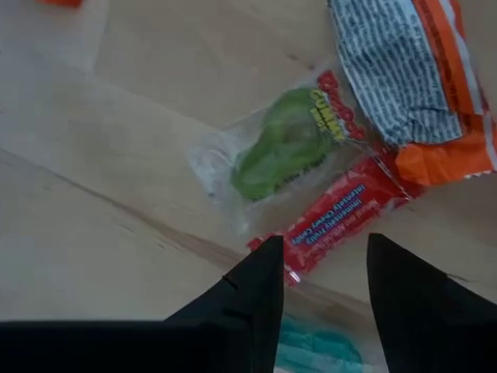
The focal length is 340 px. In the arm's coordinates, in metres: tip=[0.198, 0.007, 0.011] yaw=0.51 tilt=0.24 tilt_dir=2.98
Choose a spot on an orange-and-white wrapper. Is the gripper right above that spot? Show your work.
Orange-and-white wrapper: at (418, 83)
Going straight down, the gripper lands at: (323, 228)
Offset right in the image: about 0.029 m
Offset up in the image: about 0.051 m
Image right, in the arm's axes = (cos(yaw), sin(yaw)) = (cos(0.51), sin(0.51)) = (0.873, 0.488)
Image up, in the arm's axes = (-sin(yaw), cos(yaw)) = (-0.488, 0.873)
Move = offset right * image right + offset up * image up = 0.029 * (0.873, 0.488) + 0.051 * (-0.488, 0.873) = (0.000, 0.059) m
Target = tip + move = (0.198, 0.007) + (0.000, 0.059) = (0.198, 0.066) m
Length of the move = sqrt(0.000^2 + 0.059^2) = 0.059 m
Lined up (within 0.02 m)? 0.059 >= 0.02, so no
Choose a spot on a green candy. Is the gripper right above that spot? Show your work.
Green candy: at (284, 146)
Going straight down, the gripper lands at: (323, 228)
Offset right in the image: about -0.016 m
Offset up in the image: about 0.029 m
Image right, in the arm's axes = (cos(yaw), sin(yaw)) = (cos(0.51), sin(0.51)) = (0.873, 0.488)
Image up, in the arm's axes = (-sin(yaw), cos(yaw)) = (-0.488, 0.873)
Move = offset right * image right + offset up * image up = -0.016 * (0.873, 0.488) + 0.029 * (-0.488, 0.873) = (-0.028, 0.018) m
Target = tip + move = (0.198, 0.007) + (-0.028, 0.018) = (0.170, 0.025) m
Length of the move = sqrt((-0.028)^2 + 0.018^2) = 0.033 m
Lined up (within 0.02 m)? 0.033 >= 0.02, so no
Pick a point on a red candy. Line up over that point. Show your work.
Red candy: at (341, 211)
Going straight down, the gripper lands at: (323, 228)
Offset right in the image: about 0.006 m
Offset up in the image: about 0.007 m
Image right, in the arm's axes = (cos(yaw), sin(yaw)) = (cos(0.51), sin(0.51)) = (0.873, 0.488)
Image up, in the arm's axes = (-sin(yaw), cos(yaw)) = (-0.488, 0.873)
Move = offset right * image right + offset up * image up = 0.006 * (0.873, 0.488) + 0.007 * (-0.488, 0.873) = (0.002, 0.009) m
Target = tip + move = (0.198, 0.007) + (0.002, 0.009) = (0.200, 0.016) m
Length of the move = sqrt(0.002^2 + 0.009^2) = 0.009 m
Lined up to begin with (within 0.02 m)? 0.009 < 0.02, so yes
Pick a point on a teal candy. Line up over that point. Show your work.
Teal candy: at (310, 347)
Going straight down, the gripper lands at: (323, 228)
Offset right in the image: about -0.004 m
Offset up in the image: about -0.047 m
Image right, in the arm's axes = (cos(yaw), sin(yaw)) = (cos(0.51), sin(0.51)) = (0.873, 0.488)
Image up, in the arm's axes = (-sin(yaw), cos(yaw)) = (-0.488, 0.873)
Move = offset right * image right + offset up * image up = -0.004 * (0.873, 0.488) + (-0.047) * (-0.488, 0.873) = (0.019, -0.043) m
Target = tip + move = (0.198, 0.007) + (0.019, -0.043) = (0.217, -0.036) m
Length of the move = sqrt(0.019^2 + (-0.043)^2) = 0.047 m
Lined up to begin with (within 0.02 m)? 0.047 >= 0.02, so no
